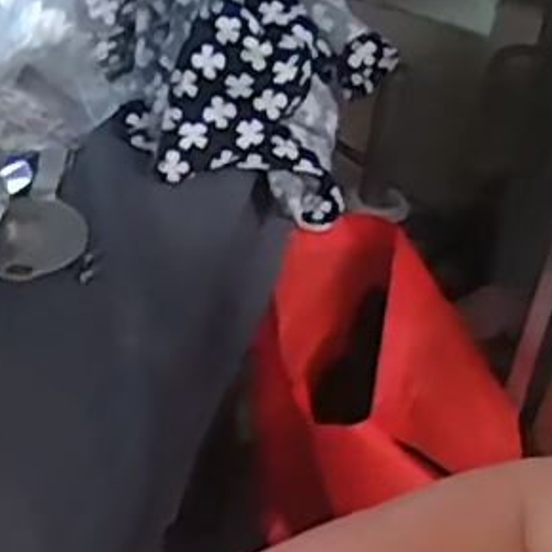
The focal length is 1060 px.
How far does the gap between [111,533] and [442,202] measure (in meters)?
0.756

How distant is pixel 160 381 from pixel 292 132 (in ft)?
0.685

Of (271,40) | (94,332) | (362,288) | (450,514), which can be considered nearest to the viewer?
(450,514)

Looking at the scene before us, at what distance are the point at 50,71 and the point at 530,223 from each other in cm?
64.6

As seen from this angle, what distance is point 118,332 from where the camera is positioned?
48.8 cm

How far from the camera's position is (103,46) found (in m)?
0.646

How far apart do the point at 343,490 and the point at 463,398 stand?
17.0cm

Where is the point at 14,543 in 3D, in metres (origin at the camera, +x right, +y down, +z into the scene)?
(-0.101, 0.103, 0.403)

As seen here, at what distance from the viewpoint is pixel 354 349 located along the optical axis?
866mm

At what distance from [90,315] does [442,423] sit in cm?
43.6

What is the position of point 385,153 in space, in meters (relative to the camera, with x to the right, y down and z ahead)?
(0.107, -0.119, 1.052)

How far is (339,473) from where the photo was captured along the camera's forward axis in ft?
2.411

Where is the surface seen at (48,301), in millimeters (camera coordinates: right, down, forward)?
(-107, 12, 498)

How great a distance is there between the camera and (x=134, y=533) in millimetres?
427

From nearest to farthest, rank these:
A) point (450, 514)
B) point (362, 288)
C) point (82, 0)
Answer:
point (450, 514) < point (82, 0) < point (362, 288)

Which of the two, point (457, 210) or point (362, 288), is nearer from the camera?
point (362, 288)

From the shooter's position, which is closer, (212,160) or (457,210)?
(212,160)

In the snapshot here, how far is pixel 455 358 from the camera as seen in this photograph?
2.885 ft

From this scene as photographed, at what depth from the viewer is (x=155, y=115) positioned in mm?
598

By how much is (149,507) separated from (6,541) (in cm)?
6.5

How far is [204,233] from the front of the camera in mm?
593

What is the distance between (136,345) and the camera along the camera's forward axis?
48.9 cm

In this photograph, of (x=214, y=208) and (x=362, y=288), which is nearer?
(x=214, y=208)
